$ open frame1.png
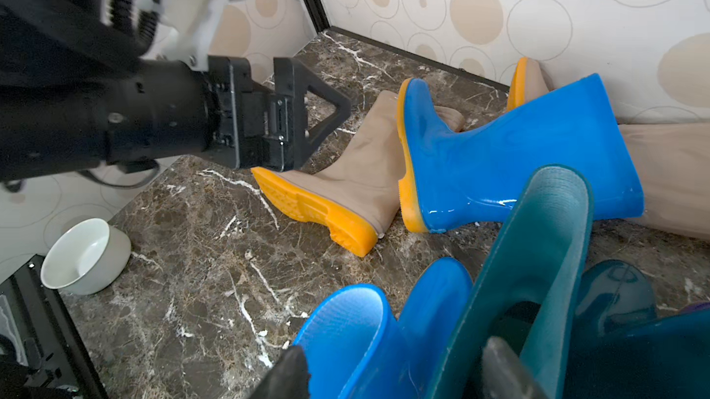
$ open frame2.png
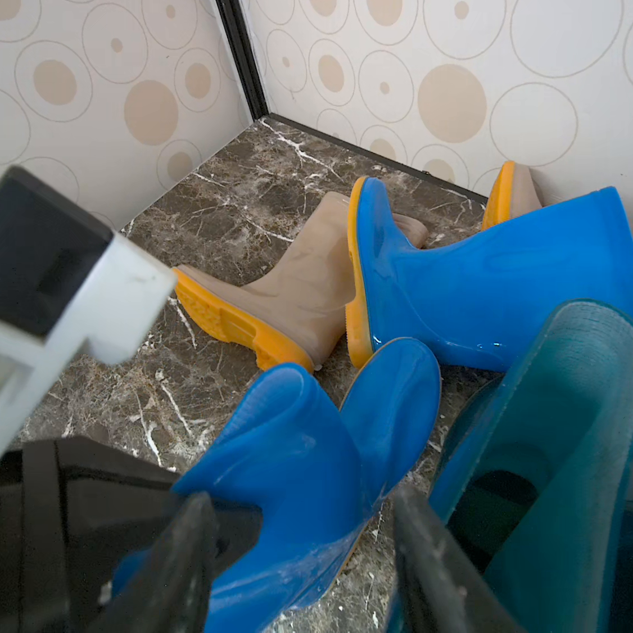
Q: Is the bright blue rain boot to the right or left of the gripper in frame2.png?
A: right
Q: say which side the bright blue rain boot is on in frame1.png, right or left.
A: right
